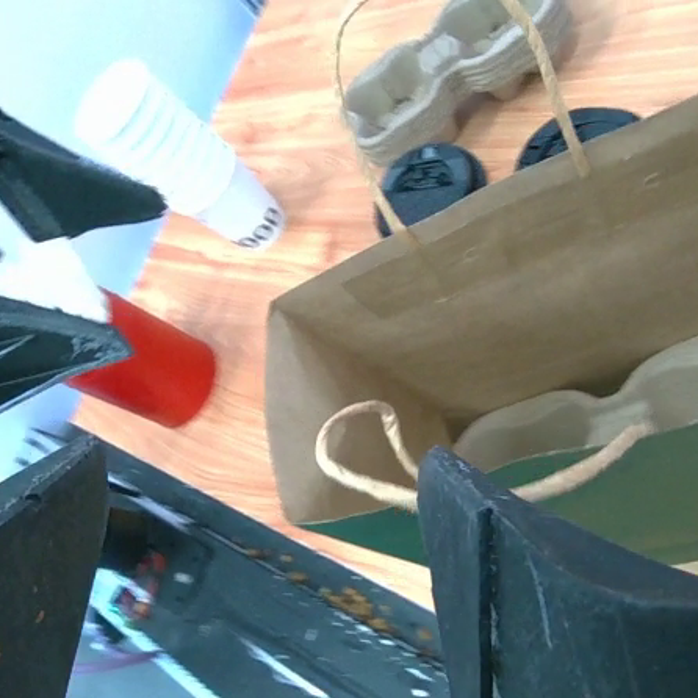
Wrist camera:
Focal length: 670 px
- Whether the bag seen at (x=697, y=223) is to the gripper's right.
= yes
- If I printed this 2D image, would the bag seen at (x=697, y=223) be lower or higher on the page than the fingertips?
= higher
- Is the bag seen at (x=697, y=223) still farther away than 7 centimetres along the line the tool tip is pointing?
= yes
